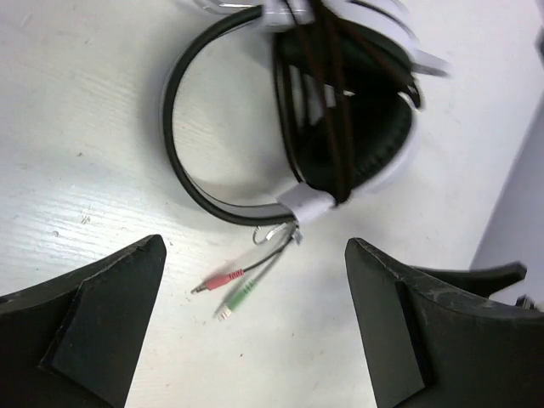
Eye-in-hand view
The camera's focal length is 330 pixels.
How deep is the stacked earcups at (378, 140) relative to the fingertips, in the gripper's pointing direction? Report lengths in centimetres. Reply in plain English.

The stacked earcups at (378, 140) lies ahead of the gripper tips, along the gripper axis, by 10.4 centimetres.

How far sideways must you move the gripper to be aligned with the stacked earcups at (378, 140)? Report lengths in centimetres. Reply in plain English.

Measured sideways from the fingers, the position of the stacked earcups at (378, 140) is 8.4 centimetres to the right.

